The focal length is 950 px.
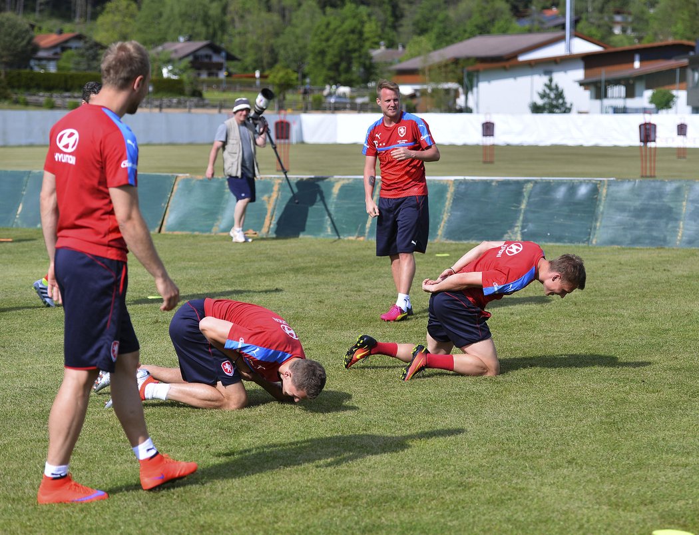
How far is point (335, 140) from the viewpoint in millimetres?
49219

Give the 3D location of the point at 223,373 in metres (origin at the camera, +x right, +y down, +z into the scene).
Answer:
(-0.76, 0.63, 5.66)

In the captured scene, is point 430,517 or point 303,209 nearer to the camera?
point 430,517

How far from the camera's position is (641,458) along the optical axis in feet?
15.9

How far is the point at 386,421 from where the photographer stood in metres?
5.57

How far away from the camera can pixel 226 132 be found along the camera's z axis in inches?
562

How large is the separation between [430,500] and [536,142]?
44979 millimetres

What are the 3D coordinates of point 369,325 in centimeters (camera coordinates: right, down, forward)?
(17, 51, 835)

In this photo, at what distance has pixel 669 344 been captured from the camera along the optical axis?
291 inches

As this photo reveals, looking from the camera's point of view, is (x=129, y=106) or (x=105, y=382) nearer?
(x=129, y=106)

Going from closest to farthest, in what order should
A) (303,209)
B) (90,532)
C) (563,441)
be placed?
(90,532) → (563,441) → (303,209)

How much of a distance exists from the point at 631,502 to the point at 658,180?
31.2ft

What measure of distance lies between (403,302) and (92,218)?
489 centimetres

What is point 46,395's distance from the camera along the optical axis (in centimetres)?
609

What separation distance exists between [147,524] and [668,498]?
7.63 ft

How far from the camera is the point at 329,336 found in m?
7.90

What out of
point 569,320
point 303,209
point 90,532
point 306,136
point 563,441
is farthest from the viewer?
point 306,136

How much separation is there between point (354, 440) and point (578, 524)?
153cm

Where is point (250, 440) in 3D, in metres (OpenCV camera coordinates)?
(-0.55, 0.95, 5.22)

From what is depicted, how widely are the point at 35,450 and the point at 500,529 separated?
2.53 m

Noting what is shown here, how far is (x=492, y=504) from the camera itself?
4.22 metres

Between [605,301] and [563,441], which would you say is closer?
[563,441]

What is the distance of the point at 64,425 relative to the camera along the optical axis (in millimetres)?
4117
